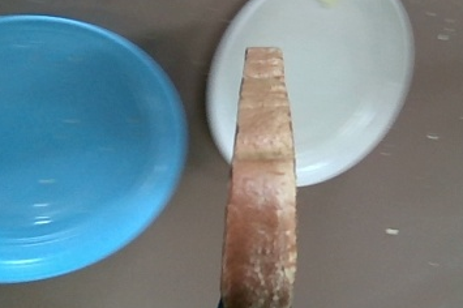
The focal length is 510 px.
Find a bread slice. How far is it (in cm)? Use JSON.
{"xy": [260, 232], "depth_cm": 12.0}
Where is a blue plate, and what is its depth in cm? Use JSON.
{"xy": [28, 135], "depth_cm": 34.7}
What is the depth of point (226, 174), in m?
0.449
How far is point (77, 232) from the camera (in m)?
0.392
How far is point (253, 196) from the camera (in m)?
0.124
